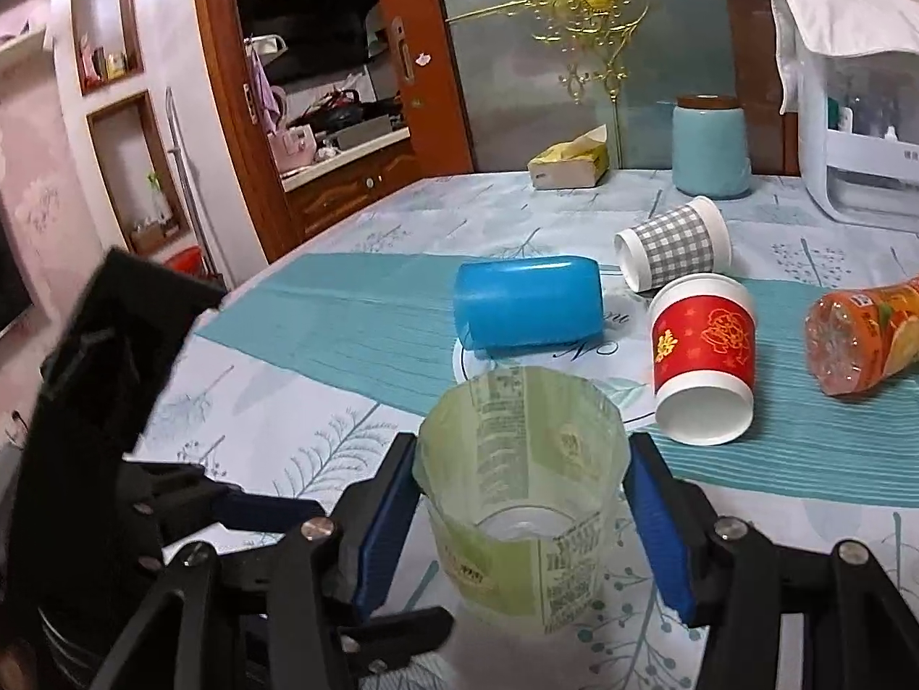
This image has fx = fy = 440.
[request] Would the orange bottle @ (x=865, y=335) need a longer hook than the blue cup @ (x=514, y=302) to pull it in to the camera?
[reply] No.
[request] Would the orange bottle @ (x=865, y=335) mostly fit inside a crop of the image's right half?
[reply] Yes.
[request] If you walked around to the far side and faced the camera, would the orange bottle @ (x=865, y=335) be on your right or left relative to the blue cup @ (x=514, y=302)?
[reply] Left.
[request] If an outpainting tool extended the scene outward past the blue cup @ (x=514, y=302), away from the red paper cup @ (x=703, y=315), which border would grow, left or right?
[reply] Left.
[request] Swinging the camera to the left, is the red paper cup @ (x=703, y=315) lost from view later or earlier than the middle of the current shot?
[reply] Earlier.
